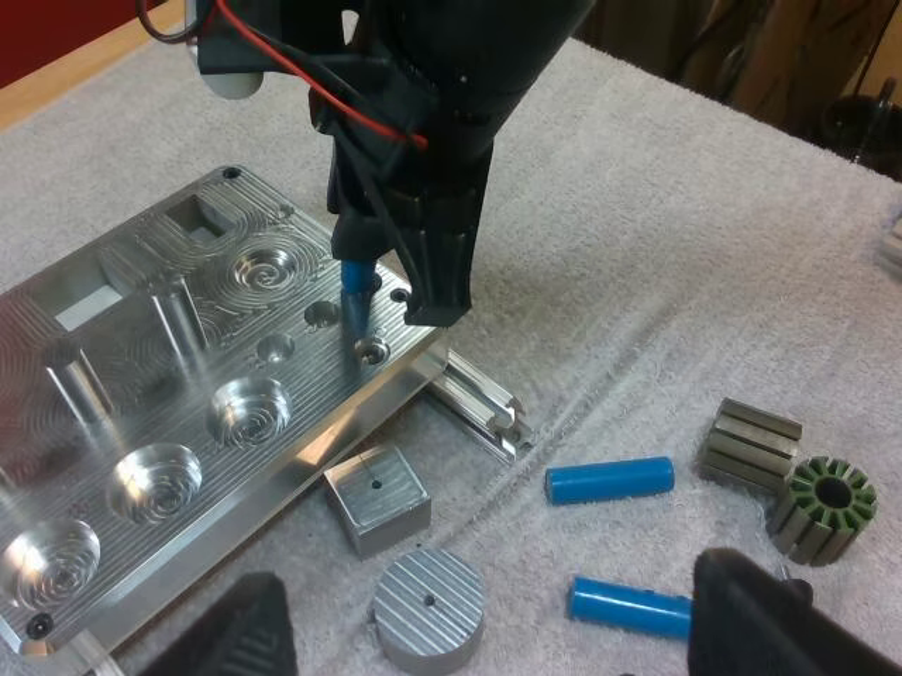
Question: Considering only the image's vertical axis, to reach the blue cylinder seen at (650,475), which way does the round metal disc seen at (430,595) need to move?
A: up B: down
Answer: A

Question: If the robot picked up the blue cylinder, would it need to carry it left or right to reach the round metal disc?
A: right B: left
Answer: B

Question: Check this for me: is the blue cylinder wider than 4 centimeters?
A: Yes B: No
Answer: B

